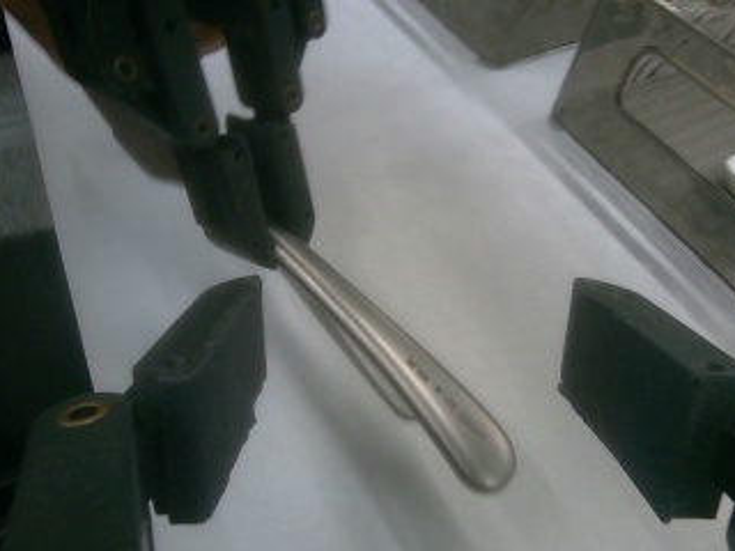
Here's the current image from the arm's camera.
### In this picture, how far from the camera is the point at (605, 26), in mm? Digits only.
218

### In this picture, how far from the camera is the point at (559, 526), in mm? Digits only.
156

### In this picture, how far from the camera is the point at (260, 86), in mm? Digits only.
145

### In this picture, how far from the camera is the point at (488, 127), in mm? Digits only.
261

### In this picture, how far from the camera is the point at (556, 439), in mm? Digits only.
171

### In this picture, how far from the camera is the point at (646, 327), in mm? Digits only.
78

